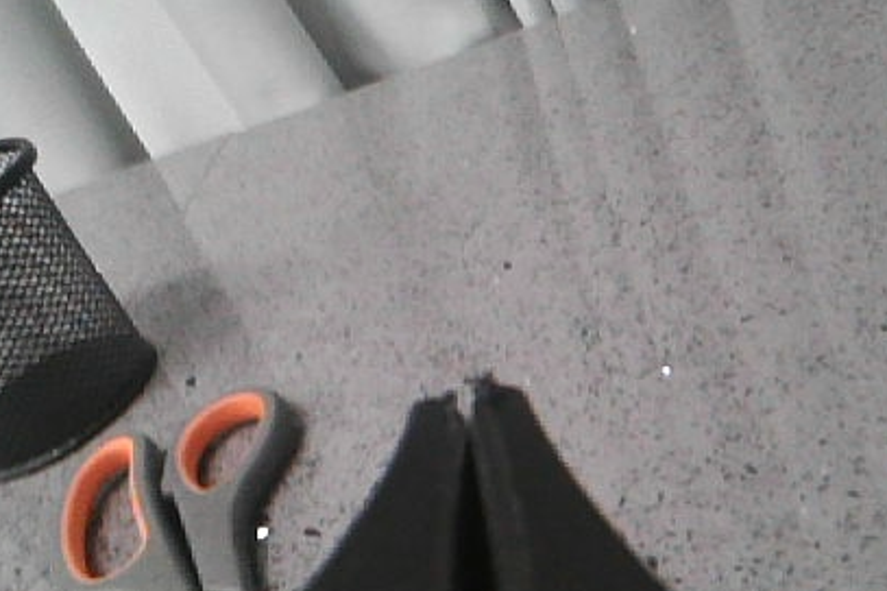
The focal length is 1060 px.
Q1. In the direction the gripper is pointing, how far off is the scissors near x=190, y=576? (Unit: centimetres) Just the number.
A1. 13.2

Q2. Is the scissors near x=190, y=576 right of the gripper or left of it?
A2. left

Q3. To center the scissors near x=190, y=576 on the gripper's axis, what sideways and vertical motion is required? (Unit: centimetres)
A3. left: 7.3 and down: 12.6

